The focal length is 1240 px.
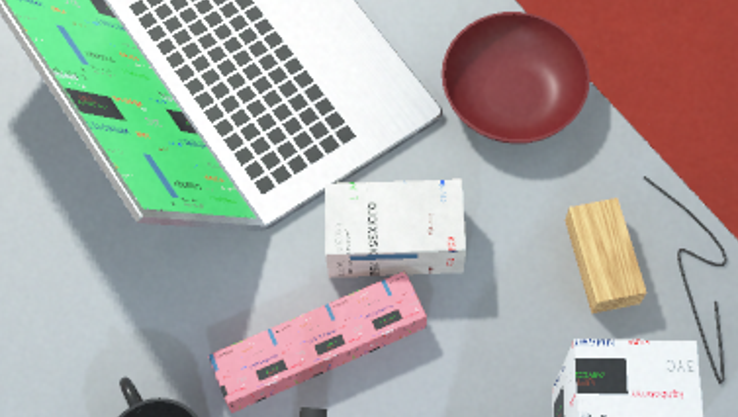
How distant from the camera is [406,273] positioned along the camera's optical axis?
119.1cm

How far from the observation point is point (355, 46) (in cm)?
127.9

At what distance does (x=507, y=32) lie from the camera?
1272 mm

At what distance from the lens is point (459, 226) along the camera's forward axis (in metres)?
1.146

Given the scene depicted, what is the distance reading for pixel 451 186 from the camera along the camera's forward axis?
116.1 centimetres

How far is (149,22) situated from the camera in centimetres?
129.4

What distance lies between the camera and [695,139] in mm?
2169

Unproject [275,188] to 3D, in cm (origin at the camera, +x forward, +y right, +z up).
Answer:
(122.0, -9.2, 1.9)

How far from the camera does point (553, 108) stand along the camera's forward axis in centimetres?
125.2

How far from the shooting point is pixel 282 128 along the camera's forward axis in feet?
4.085
